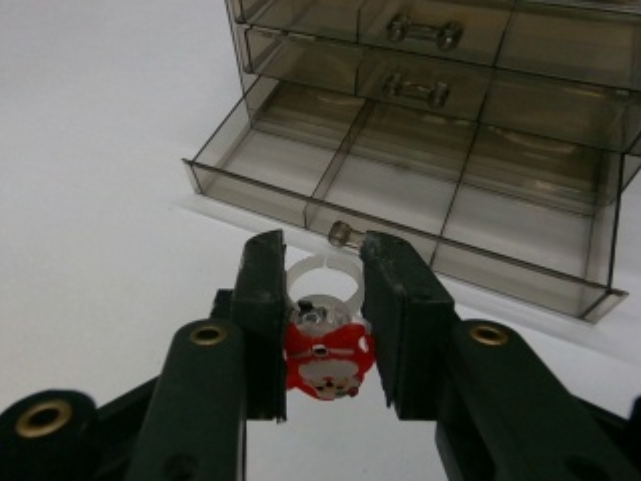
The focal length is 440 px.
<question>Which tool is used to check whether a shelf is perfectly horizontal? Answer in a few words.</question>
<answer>A spirit level</answer>
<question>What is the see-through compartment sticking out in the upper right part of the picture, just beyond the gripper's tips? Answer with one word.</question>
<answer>Drawer</answer>
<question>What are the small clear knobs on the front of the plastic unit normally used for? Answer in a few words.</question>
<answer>Pulling the compartments open</answer>
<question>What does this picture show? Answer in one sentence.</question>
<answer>A black gripper holds a small red and white trinket with a pale ring in front of a clear, smoky plastic set of drawers whose bottom drawer is open.</answer>
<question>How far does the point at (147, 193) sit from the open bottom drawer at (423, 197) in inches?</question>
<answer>It's about 6.8 in.</answer>
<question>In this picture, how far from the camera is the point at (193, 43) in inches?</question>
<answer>15.2 in from the camera.</answer>
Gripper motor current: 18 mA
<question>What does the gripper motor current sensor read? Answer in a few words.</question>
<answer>18 mA</answer>
